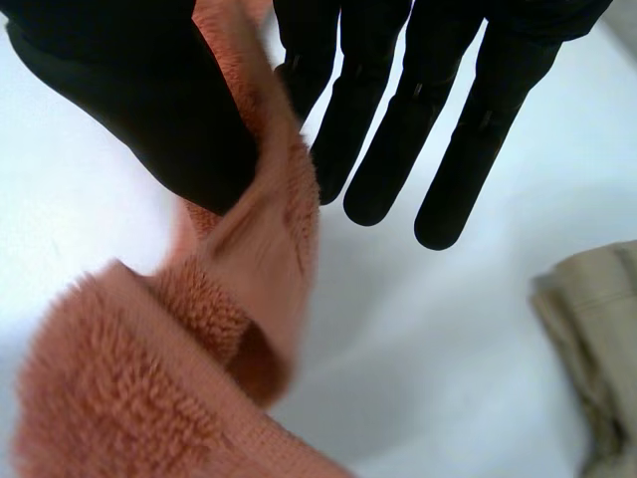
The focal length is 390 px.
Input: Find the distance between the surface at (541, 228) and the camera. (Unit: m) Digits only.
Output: 0.394
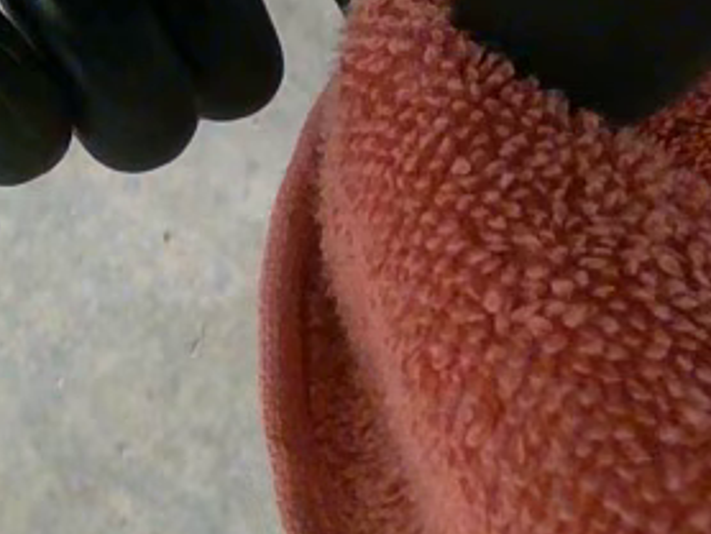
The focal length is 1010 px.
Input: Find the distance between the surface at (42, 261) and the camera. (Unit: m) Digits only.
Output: 0.591
